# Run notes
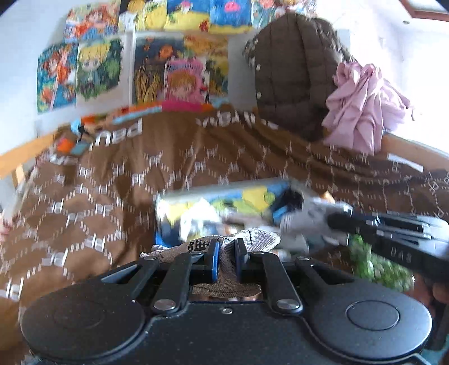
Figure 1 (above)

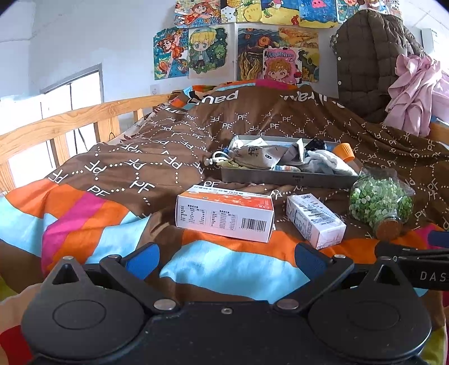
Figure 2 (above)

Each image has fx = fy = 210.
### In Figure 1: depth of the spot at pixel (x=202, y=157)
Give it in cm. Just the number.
57.9

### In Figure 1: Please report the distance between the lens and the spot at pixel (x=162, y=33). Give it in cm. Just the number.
81.6

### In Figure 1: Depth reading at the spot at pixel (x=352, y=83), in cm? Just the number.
57.1

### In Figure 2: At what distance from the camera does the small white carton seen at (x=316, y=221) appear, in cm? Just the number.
29.2

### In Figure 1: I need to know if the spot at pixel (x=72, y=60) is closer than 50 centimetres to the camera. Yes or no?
no

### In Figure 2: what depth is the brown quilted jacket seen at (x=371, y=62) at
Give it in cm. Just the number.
65.2

